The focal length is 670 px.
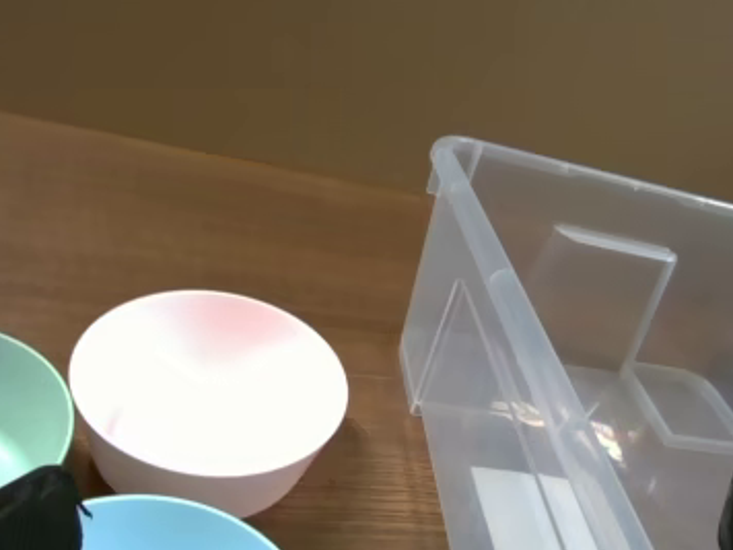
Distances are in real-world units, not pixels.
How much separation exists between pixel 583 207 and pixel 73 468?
31.1cm

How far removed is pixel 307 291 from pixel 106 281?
0.415 feet

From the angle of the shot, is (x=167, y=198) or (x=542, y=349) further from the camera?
(x=167, y=198)

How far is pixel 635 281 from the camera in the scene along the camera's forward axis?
0.431 m

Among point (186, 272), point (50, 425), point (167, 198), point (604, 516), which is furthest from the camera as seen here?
point (167, 198)

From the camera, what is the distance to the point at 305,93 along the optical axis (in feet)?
1.909

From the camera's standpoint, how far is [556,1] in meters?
0.556

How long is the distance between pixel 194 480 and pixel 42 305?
0.183 metres

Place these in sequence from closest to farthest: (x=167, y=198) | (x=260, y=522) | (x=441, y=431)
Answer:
1. (x=260, y=522)
2. (x=441, y=431)
3. (x=167, y=198)

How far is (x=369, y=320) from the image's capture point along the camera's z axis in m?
0.450

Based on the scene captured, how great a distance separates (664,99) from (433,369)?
16.36 inches

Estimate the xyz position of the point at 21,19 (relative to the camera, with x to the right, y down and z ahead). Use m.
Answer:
(-0.268, -0.199, 0.530)

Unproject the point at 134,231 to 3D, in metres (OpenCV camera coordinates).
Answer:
(-0.158, -0.030, 0.467)

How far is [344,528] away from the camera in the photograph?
1.004 feet

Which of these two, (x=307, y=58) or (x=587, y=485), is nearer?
(x=587, y=485)

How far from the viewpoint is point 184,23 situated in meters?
0.542

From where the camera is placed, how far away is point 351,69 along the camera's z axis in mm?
574

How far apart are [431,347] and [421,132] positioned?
300 mm

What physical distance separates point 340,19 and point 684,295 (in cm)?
34.5

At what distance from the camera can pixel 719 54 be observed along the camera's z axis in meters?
0.595

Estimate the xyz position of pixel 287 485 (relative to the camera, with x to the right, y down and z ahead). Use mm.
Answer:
(-33, 88, 283)

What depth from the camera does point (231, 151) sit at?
60.5 cm

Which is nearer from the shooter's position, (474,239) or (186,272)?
(474,239)
